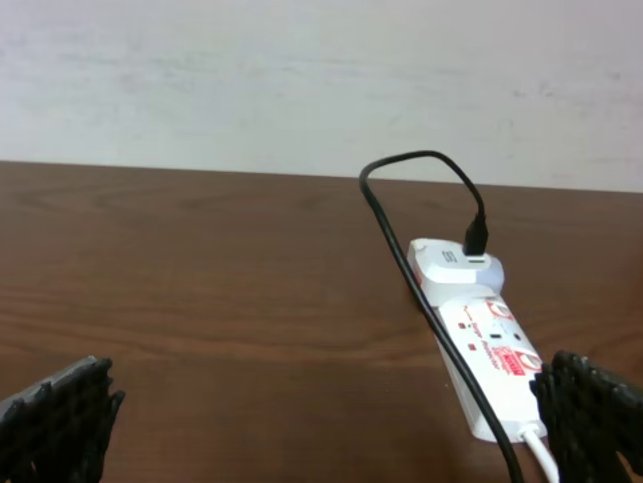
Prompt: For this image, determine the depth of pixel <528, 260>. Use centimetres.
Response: around 45.7 centimetres

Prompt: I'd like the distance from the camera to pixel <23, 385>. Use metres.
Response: around 0.290 metres

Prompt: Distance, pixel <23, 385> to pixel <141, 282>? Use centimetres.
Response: around 12.6 centimetres

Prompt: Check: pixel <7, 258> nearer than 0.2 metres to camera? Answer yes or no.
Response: no

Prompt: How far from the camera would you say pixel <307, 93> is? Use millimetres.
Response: around 562 millimetres

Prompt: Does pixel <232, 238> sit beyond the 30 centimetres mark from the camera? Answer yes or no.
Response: yes

